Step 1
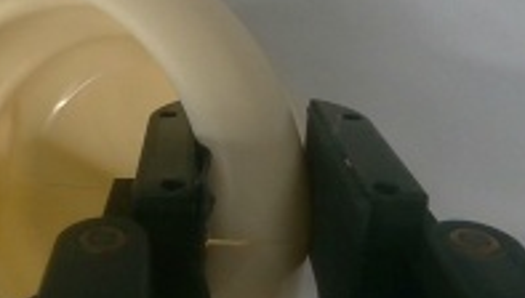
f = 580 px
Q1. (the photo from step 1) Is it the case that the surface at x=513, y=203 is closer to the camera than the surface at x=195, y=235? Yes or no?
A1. No.

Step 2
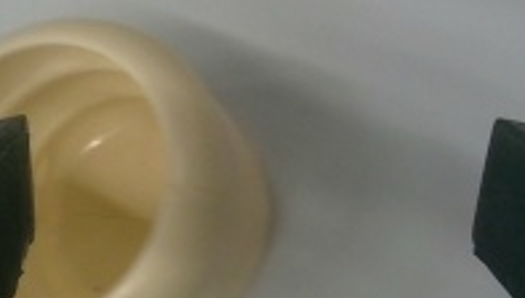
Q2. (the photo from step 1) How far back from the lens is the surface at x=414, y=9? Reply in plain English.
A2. The range from the camera to the surface at x=414, y=9 is 18.2 centimeters.

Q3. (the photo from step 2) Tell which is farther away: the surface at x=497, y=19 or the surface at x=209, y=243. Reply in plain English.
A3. Of the surface at x=497, y=19 and the surface at x=209, y=243, the more distant from the viewpoint is the surface at x=497, y=19.

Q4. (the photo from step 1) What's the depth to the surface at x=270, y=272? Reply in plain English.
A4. The surface at x=270, y=272 appears at a camera distance of 8.0 centimeters.

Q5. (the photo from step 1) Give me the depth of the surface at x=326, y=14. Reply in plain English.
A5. The camera is separated from the surface at x=326, y=14 by 18.4 centimeters.

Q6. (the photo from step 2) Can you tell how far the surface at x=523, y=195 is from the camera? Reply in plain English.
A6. In camera coordinates, the surface at x=523, y=195 has a depth of 8.8 centimeters.

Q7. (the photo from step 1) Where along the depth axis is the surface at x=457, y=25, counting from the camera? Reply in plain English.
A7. From the look of it, the surface at x=457, y=25 is 18.1 centimeters from the camera.

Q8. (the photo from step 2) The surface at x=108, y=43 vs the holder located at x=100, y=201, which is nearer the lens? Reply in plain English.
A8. Of the holder located at x=100, y=201 and the surface at x=108, y=43, the one nearer the lens is the surface at x=108, y=43.

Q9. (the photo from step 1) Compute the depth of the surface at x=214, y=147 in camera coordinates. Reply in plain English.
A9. In camera coordinates, the surface at x=214, y=147 has a depth of 7.8 centimeters.

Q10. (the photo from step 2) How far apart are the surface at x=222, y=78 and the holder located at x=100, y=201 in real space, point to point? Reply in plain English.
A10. The actual distance between the surface at x=222, y=78 and the holder located at x=100, y=201 is close to 7.5 centimeters.

